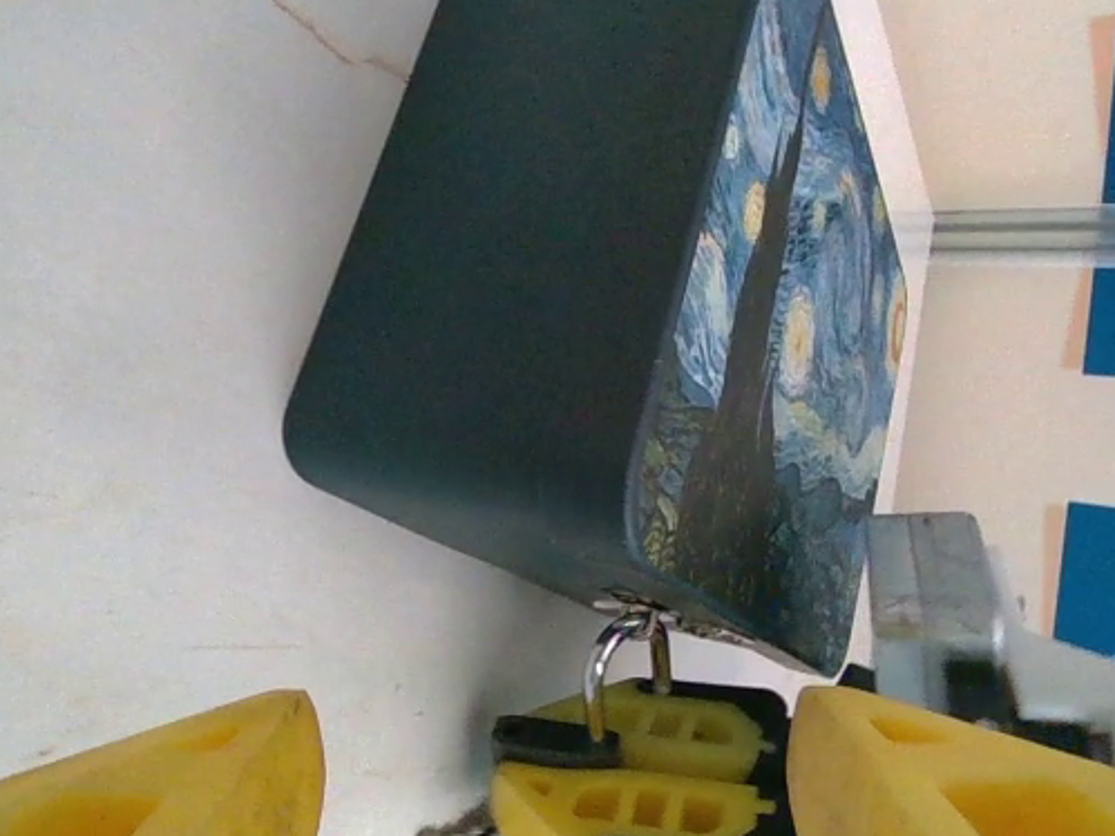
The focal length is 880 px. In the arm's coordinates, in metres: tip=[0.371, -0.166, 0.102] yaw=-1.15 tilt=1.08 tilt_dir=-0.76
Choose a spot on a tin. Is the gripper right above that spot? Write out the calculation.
Tin: at (561, 298)
Spot straight below the gripper: (88, 598)
Error right in the picture ≈ 0.044 m
Error up in the picture ≈ 0.045 m
Picture right, in the arm's axes = (cos(yaw), sin(yaw)) = (cos(-1.15), sin(-1.15)) = (0.408, -0.913)
Picture up, in the arm's axes = (-sin(yaw), cos(yaw)) = (0.913, 0.408)
Move = error right × picture right + error up × picture up = 0.044 × (0.408, -0.913) + 0.045 × (0.913, 0.408) = (0.059, -0.022) m
Goal = tip + move = (0.371, -0.166) + (0.059, -0.022) = (0.430, -0.188) m
Distance to move = √(0.059² + (-0.022)²) = 0.063 m
Lined up (within 0.02 m)? 0.063 ≥ 0.02, so no
